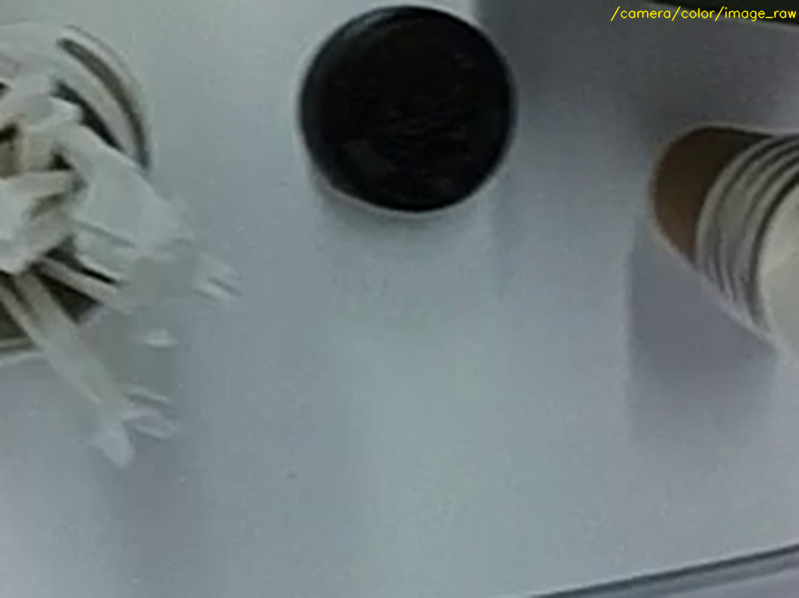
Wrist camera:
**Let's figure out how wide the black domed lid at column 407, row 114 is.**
Approx. 9.3 cm

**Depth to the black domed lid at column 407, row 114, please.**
Approx. 44.4 cm

